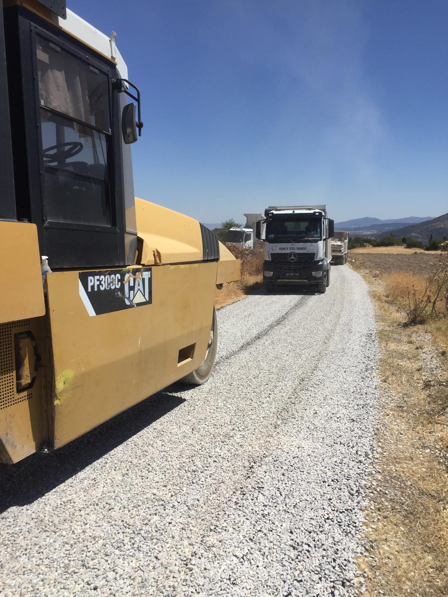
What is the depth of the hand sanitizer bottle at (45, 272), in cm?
231.8
